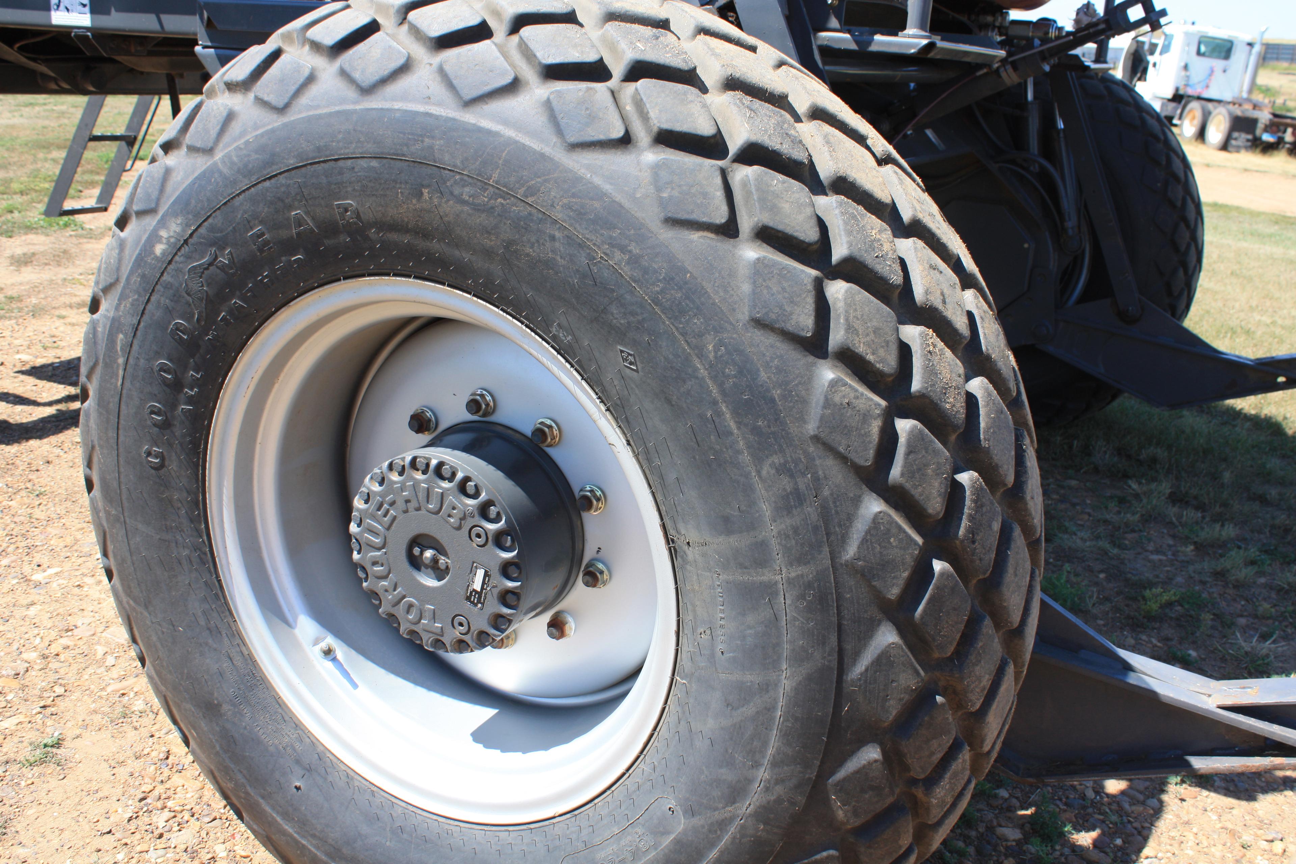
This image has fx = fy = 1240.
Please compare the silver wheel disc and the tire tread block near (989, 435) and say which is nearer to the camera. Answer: the tire tread block
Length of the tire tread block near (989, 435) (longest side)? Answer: 0.13 m
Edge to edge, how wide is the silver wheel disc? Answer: 0.76 m
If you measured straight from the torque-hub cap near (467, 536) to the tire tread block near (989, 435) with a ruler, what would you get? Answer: 0.63 m
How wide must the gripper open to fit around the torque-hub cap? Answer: 0.25 m
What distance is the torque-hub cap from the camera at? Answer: 1.53 m
